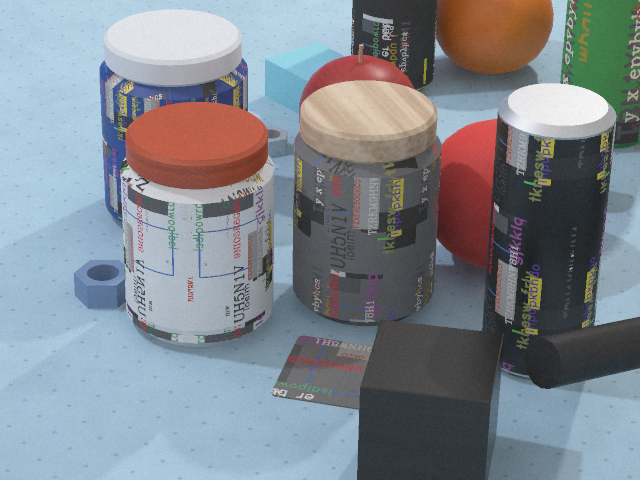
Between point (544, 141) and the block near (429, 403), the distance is 130 millimeters.
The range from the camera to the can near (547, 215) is 810 millimeters.
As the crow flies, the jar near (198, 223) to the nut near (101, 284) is 88 millimeters.
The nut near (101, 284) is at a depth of 902 millimeters.
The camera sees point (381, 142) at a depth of 845 millimeters.
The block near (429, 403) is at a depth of 751 millimeters.
